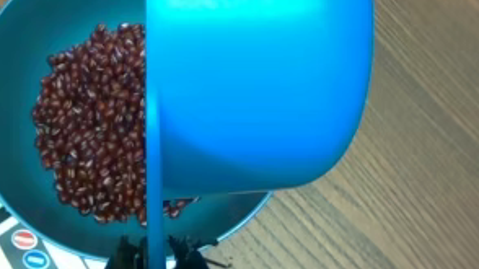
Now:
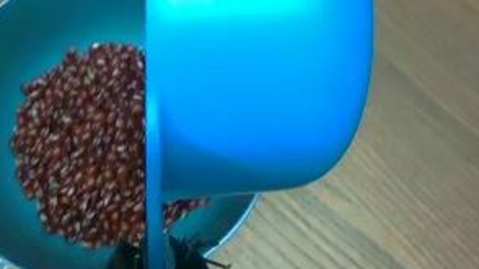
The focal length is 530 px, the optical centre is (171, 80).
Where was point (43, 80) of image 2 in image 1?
[70, 54]
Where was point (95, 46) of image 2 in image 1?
[124, 26]
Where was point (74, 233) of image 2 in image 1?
[87, 206]
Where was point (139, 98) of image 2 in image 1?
hidden
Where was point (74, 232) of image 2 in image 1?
[87, 204]
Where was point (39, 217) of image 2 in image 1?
[56, 187]
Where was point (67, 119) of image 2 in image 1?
[91, 94]
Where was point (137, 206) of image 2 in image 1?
hidden
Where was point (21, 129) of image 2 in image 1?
[45, 99]
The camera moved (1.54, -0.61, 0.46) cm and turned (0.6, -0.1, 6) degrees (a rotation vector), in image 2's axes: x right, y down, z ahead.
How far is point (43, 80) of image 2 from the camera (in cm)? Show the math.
Same point in image 1: (70, 54)
Lens distortion: small
With the camera's turn undone = (70, 54) rotated by (-0.6, 0.1, -6) degrees = (69, 70)
Parallax in x = 69 - 43 = 26 px
Pixels from centre = 69 - 171 = -102 px
Depth = (focal length * move right - pixels from centre * move ahead) / parallax = (530 * 1.54 - (-102) * 0.46) / 26 = (816.2 - (-46.92)) / 26 = 863.12 / 26 = 33.2 cm
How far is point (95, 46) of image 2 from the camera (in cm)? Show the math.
Same point in image 1: (124, 26)
Lens distortion: small
With the camera's turn undone = (124, 26) rotated by (-0.6, 0.1, -6) degrees = (120, 37)
Parallax in x = 120 - 95 = 25 px
Pixels from centre = 120 - 171 = -51 px
Depth = (focal length * move right - pixels from centre * move ahead) / parallax = (530 * 1.54 - (-51) * 0.46) / 25 = (816.2 - (-23.46)) / 25 = 839.66 / 25 = 33.6 cm
